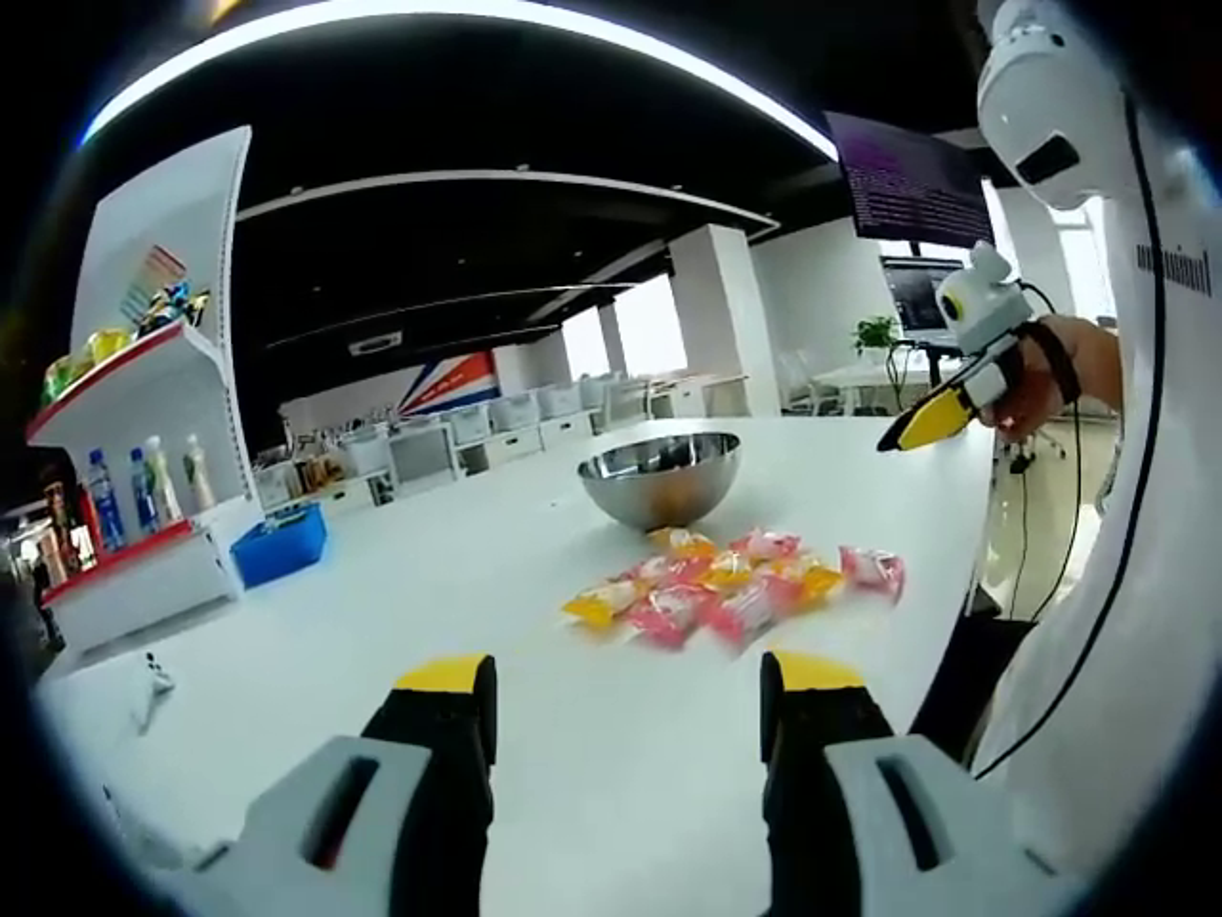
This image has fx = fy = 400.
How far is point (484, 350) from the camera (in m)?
6.052
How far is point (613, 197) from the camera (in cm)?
324.2
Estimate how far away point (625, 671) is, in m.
0.248
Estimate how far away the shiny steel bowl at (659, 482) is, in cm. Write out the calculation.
Physical size ≈ 15.9 cm
Opposite edges: (589, 493), (735, 472)
Size in pixels = √((735 - 589)² + (493 - 472)²) = 148 px
Distance from the camera = focal length · physical size / size in pixels = 400 · 15.9 / 148 = 43.0 cm
